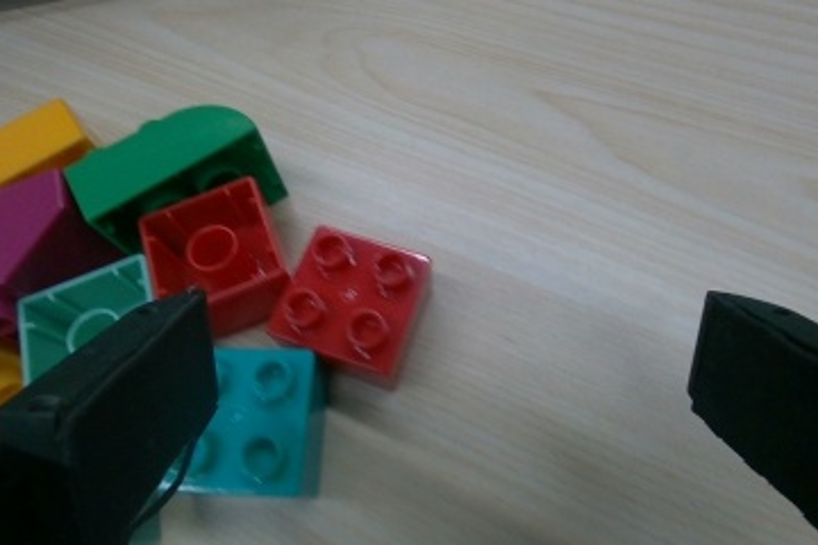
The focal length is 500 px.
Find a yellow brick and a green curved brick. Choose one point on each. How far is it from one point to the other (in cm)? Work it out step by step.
Yellow brick: pixel (42, 141), depth ≈ 13.2 cm
Green curved brick: pixel (194, 151), depth ≈ 12.8 cm
Offset in the image plane ≈ 4.3 cm
Depth offset = 13.2 - 12.8 = 0.4 cm
Total distance = sqrt(offset in the image plane^2 + depth offset^2) = sqrt(4.3^2 + 0.4^2) = 4.3 cm
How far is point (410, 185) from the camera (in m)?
0.157
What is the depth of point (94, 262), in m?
0.134
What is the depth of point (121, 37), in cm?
19.6
